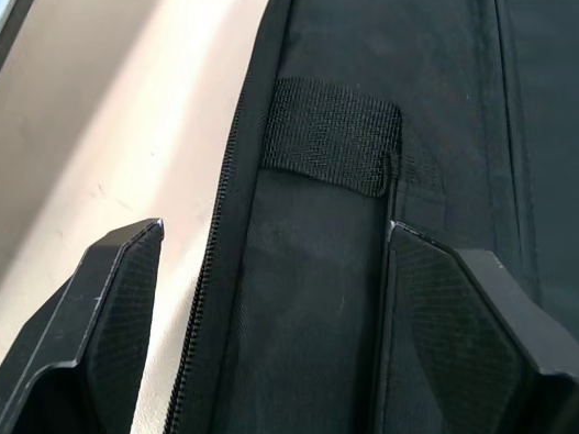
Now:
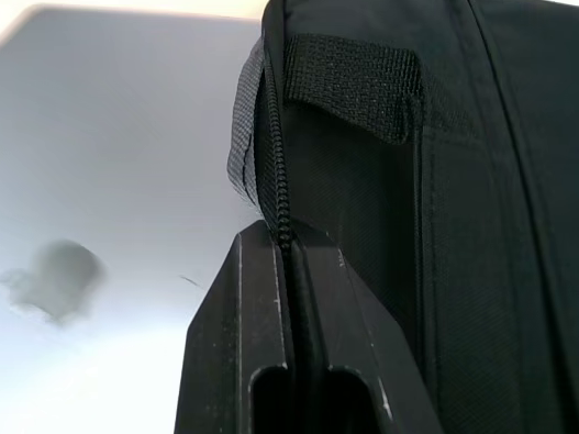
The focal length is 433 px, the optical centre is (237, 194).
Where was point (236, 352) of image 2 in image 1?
on the gripper
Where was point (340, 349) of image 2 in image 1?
on the gripper
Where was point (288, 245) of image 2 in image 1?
on the gripper
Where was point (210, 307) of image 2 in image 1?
on the gripper
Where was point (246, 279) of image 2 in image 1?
on the gripper
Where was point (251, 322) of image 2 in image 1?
on the gripper
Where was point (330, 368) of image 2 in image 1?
on the gripper
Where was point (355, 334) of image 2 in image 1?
on the gripper
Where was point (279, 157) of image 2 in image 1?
on the gripper
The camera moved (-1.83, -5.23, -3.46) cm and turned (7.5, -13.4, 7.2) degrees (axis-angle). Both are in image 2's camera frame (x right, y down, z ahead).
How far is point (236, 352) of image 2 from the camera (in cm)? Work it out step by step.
In image 1: it moves with the camera, so can't triangulate
Depth by eye ≈ 5.9 cm
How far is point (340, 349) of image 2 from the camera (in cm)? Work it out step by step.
In image 1: it moves with the camera, so can't triangulate
Depth by eye ≈ 5.9 cm
